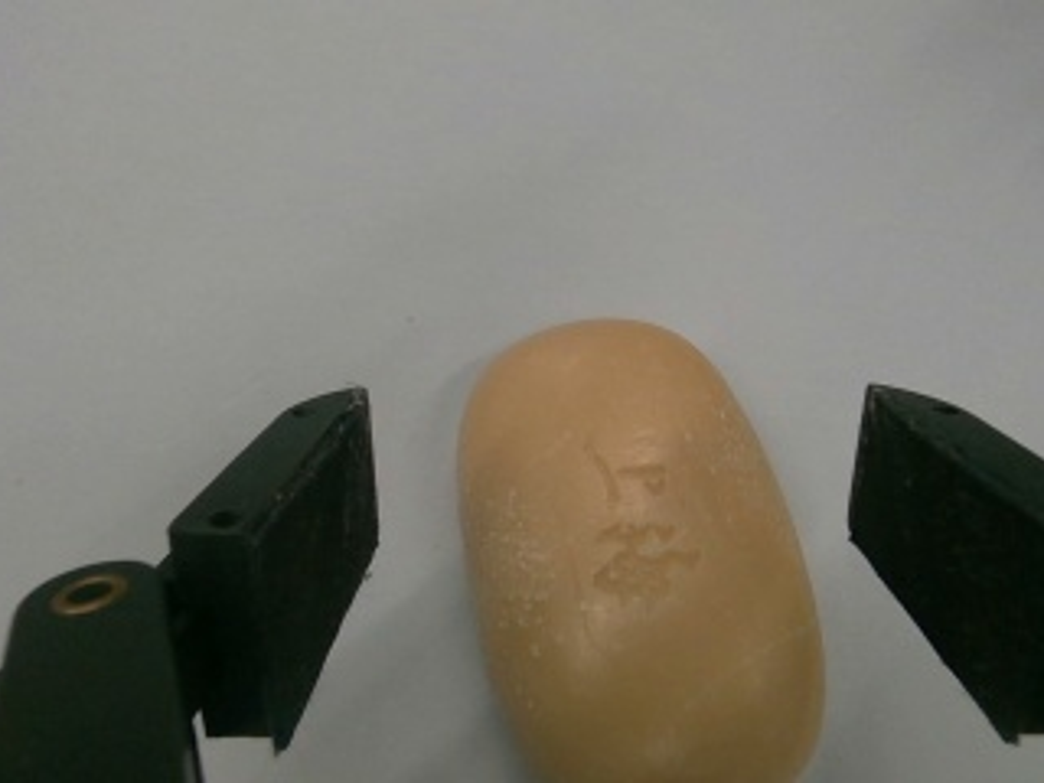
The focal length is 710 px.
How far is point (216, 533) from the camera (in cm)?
6.5
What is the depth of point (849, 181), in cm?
18.7
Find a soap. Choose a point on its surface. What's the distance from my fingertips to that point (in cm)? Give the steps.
Where the fingertips would meet: at (606, 432), depth: about 11.2 cm
Soap: at (641, 582), depth: about 11.4 cm
Forward = object depth - fingertip depth = 11.4 - 11.2 = 0.2 cm
Right of the fingertips: about 0.6 cm
Down from the fingertips: about 2.4 cm
Distance = sqrt(forward^2 + right^2 + down^2) = sqrt(0.2^2 + 0.6^2 + 2.4^2) = 2.5 cm
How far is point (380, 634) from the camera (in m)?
0.13
